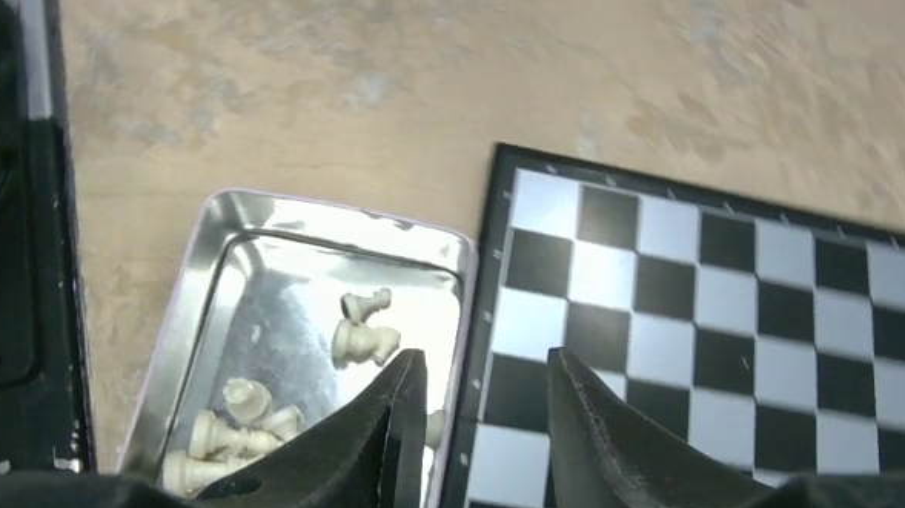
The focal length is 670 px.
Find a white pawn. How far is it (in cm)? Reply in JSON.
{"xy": [360, 343], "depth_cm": 29.9}
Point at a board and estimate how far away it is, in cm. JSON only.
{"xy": [785, 327], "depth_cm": 32.8}
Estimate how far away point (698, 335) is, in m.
0.32
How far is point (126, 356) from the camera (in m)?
0.30
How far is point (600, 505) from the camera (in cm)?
7.5
